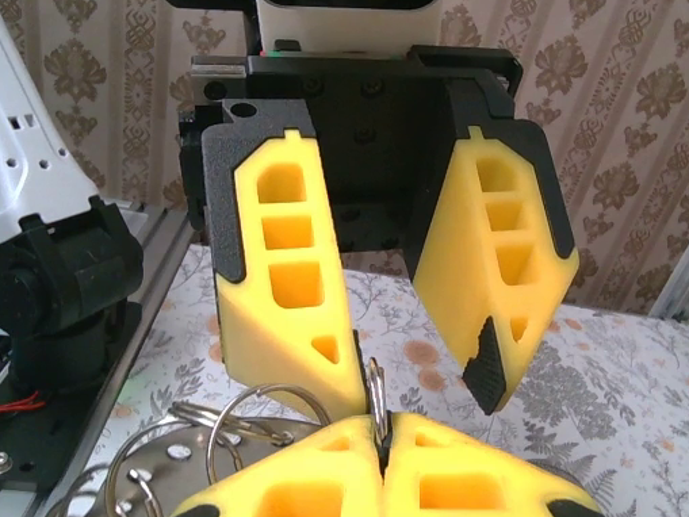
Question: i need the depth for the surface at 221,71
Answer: 0.140 m

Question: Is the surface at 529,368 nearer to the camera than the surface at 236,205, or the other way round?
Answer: the surface at 236,205

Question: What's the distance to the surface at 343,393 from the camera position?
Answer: 0.101 m

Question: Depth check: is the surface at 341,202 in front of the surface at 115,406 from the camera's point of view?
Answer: yes

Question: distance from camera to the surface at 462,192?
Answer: 0.128 m

